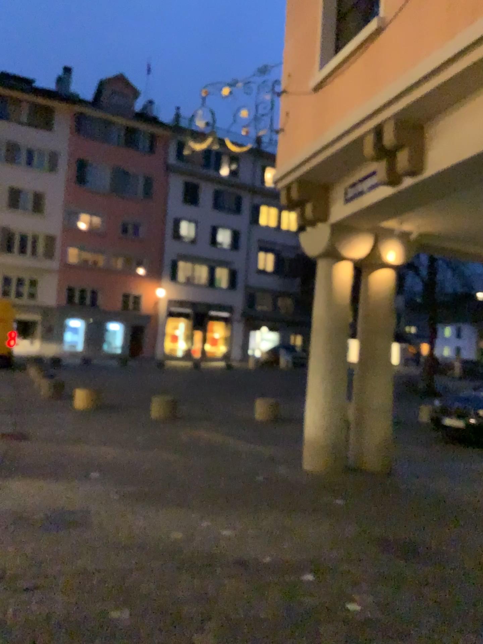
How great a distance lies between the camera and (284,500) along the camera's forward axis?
16.1 ft

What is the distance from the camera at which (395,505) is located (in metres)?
4.91

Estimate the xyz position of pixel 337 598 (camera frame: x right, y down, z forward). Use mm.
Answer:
(538, 1580, 3025)

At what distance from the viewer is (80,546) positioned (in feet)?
11.8

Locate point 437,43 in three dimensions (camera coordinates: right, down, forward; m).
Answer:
(1.49, -2.06, 4.12)

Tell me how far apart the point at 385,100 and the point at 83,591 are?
172 inches

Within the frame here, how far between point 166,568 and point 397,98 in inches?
157

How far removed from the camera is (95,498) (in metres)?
4.77

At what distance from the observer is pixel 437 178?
14.7ft

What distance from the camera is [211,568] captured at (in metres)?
3.34

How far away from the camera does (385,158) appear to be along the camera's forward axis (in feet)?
16.4

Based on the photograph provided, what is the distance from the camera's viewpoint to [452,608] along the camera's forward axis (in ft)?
9.85

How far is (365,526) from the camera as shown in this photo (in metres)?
4.31

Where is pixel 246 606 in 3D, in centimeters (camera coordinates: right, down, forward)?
(3, 155, 289)
